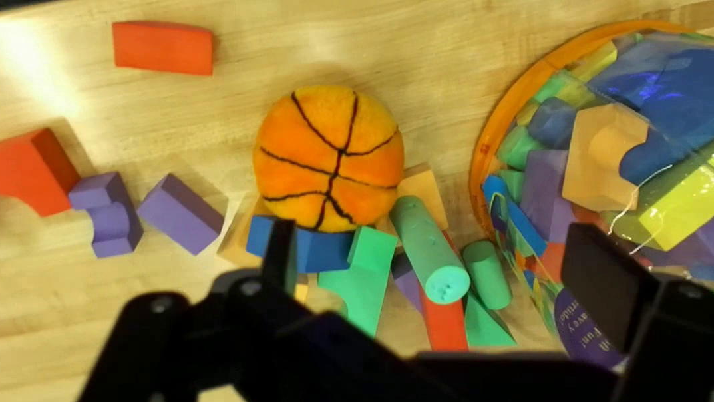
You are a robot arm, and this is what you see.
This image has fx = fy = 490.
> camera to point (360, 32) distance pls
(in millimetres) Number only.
449
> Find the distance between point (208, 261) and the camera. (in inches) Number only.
21.2
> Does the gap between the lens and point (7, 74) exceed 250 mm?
Yes
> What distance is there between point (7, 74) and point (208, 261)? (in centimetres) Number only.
26.0
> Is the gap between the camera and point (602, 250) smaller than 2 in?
No
